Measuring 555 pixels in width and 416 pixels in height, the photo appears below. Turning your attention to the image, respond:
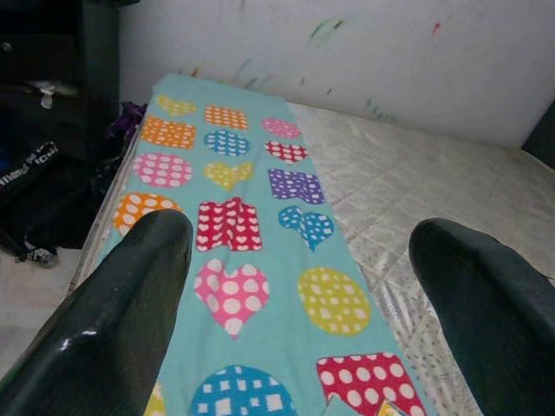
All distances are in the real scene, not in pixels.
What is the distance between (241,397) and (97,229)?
359 millimetres

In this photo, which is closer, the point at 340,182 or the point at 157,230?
the point at 157,230

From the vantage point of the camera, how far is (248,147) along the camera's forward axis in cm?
94.0

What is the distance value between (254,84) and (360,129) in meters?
0.43

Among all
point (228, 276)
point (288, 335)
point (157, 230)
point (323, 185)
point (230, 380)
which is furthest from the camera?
point (323, 185)

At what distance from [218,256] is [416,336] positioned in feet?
1.14

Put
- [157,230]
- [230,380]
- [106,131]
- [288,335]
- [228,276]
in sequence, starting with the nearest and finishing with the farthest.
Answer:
[157,230] < [230,380] < [288,335] < [228,276] < [106,131]

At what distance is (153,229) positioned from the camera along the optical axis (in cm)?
8.5

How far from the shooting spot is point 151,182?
70.7cm

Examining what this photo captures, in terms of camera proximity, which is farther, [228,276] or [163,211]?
[228,276]

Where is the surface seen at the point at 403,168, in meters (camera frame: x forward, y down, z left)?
(1.127, -0.125, -0.391)

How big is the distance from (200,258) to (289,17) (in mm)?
1012

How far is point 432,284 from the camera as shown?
3.65 inches

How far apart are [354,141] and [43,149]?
94.4cm

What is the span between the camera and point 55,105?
37.49 inches

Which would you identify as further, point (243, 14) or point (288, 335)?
point (243, 14)

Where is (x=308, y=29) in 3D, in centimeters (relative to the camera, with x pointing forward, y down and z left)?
(126.8, -64.2, -9.9)

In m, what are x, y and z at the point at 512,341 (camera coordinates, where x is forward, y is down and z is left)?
(0.064, 0.024, -0.042)

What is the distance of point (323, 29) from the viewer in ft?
4.19

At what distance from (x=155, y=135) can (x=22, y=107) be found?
0.41 m

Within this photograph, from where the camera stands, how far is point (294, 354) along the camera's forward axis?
1.572 feet

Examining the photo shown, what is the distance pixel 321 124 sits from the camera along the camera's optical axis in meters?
1.25

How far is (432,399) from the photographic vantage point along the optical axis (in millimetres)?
484
